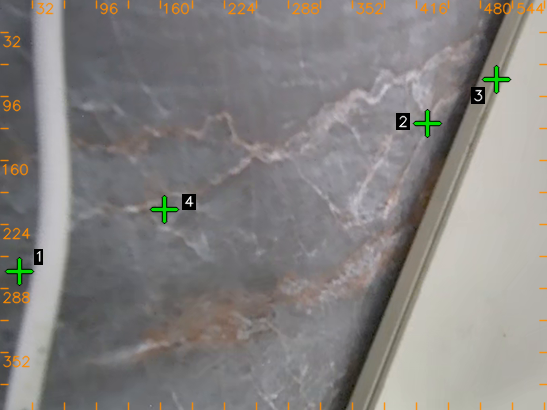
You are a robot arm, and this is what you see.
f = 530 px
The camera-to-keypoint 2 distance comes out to 0.15m.
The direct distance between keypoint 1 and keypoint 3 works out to 0.13m.
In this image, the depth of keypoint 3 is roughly 0.15m.
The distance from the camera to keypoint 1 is 0.08m.
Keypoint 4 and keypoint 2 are 0.08m apart.
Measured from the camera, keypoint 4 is 0.09m away.
